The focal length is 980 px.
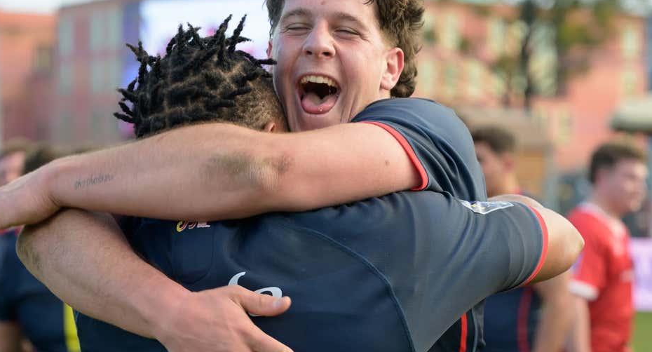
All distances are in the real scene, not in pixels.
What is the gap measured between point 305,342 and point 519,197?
2.38 ft

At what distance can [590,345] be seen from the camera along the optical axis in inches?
238

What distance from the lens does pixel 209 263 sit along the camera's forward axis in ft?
6.35

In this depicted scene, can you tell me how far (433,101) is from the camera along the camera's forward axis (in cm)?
223

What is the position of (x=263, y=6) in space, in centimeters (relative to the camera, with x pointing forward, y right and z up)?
(267, -17, 46)

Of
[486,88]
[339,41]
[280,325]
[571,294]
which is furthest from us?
[486,88]

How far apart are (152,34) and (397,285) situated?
12584 mm

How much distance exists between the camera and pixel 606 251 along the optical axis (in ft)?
19.6

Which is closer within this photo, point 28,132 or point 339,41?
point 339,41

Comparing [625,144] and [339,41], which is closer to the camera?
[339,41]

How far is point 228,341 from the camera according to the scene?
1838 mm

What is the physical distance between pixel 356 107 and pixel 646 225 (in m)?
26.0

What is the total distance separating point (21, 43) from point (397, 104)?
192 ft

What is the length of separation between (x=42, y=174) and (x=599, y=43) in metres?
29.2

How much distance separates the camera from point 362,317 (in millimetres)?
1892

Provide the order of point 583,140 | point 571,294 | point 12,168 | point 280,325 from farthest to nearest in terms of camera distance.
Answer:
point 583,140
point 12,168
point 571,294
point 280,325

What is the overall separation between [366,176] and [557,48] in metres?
28.7

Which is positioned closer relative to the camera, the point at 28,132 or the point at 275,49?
the point at 275,49

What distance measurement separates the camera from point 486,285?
2.03 m

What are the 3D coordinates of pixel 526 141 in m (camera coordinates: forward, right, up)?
(21.66, 4.37, 0.74)

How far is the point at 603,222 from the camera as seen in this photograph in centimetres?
613

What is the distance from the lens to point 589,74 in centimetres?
3141

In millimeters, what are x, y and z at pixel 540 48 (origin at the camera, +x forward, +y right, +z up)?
(30909, 6664, 3963)
